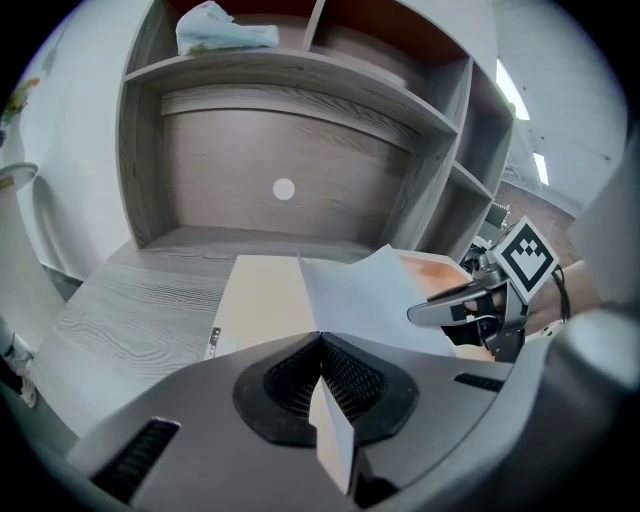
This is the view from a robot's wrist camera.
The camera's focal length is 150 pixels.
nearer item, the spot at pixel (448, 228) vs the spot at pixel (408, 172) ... the spot at pixel (408, 172)
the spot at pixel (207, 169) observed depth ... 268 mm
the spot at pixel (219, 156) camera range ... 259 mm
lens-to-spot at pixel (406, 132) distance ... 270 mm
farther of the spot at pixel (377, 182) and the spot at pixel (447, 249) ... the spot at pixel (447, 249)
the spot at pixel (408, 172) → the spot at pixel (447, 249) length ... 311 mm
